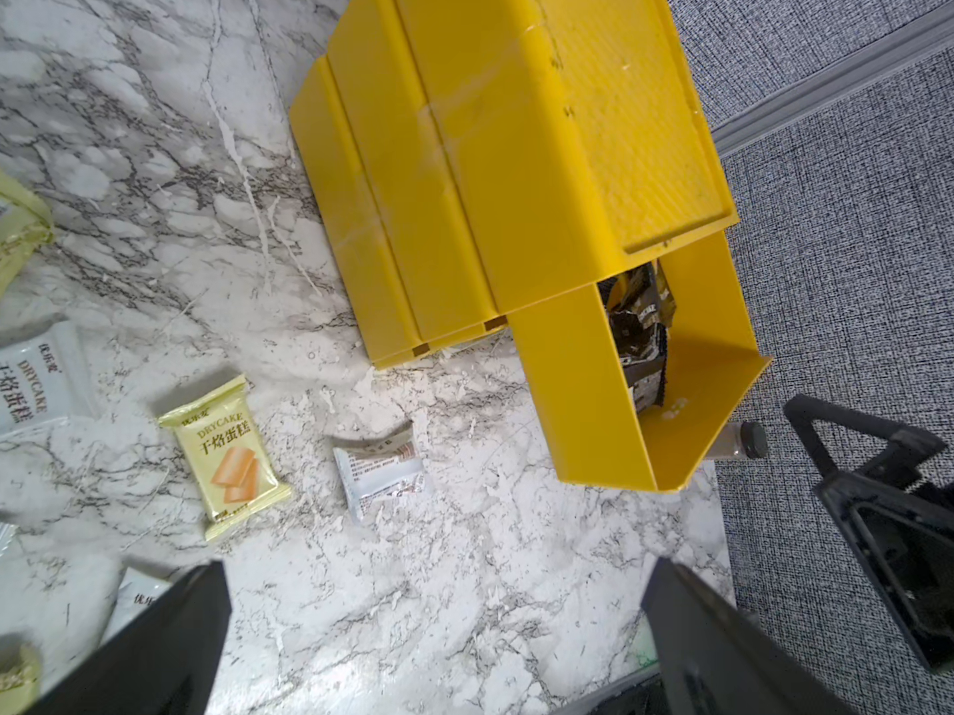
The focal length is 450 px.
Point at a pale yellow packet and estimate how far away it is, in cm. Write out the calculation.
Location: (215, 428)
Opposite edges: (201, 397), (249, 515)
Apparent size = sqrt((249 - 201)^2 + (515 - 397)^2) = 127 px
Real size: about 7.4 cm
Distance = focal length * real size / apparent size = 450 * 7.4 / 127 = 26.2 cm
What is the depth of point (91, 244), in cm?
26.7
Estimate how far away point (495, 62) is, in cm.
20.6
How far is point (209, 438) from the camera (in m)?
0.270
